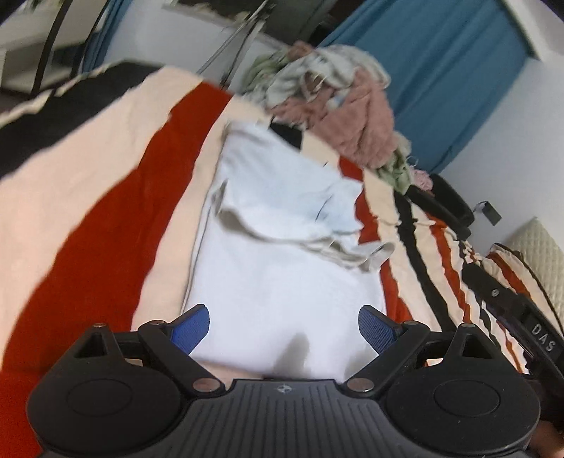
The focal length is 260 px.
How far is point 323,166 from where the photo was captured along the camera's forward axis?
0.521 meters

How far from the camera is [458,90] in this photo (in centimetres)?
140.4

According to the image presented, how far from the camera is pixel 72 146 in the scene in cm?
21.3

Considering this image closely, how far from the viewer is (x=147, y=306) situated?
17.9cm

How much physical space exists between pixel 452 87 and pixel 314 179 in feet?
6.077

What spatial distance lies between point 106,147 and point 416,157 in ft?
6.998

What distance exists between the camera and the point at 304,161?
0.484 meters

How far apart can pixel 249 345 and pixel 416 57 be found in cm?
197.9

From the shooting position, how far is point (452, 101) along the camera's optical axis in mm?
1480

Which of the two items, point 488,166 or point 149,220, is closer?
point 149,220

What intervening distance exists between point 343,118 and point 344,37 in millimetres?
719

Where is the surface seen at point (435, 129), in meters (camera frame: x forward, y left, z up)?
(1.667, -1.183, 0.912)

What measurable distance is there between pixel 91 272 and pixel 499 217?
2024 millimetres

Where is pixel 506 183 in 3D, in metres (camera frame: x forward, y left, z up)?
(1.325, -1.577, 0.440)

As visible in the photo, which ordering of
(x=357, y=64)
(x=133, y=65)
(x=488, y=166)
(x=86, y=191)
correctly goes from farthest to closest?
(x=488, y=166) → (x=357, y=64) → (x=133, y=65) → (x=86, y=191)

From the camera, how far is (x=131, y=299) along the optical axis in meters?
0.175

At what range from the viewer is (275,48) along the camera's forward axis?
1277 mm

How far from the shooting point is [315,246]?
1.042ft

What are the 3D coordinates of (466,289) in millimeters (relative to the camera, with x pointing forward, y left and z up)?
(674, -572, -139)

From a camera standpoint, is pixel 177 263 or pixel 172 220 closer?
pixel 177 263

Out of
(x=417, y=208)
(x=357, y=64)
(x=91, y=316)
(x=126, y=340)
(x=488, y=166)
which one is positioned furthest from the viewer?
(x=488, y=166)

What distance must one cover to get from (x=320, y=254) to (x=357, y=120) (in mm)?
988
